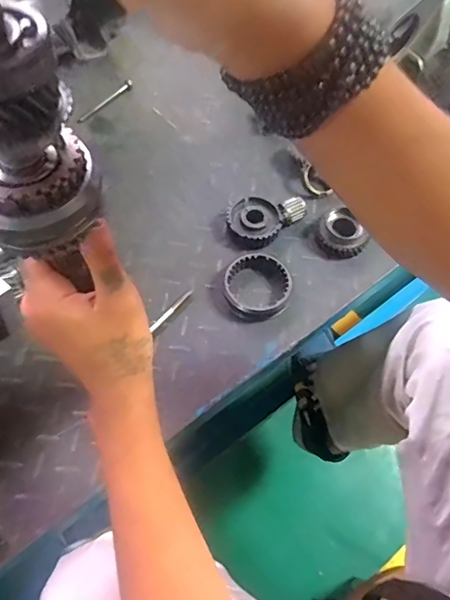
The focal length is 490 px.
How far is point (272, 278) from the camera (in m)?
0.56
